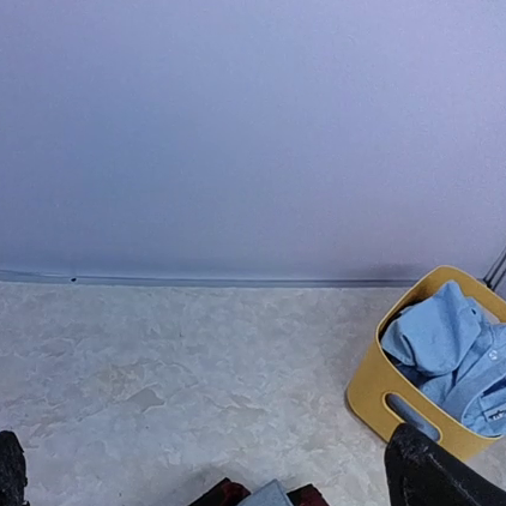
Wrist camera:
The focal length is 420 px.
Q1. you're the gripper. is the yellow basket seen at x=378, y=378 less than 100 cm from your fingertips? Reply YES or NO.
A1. YES.

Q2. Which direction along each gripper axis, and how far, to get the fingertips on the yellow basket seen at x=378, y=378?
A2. Right by 20.2 cm, then down by 23.7 cm, then forward by 26.1 cm.

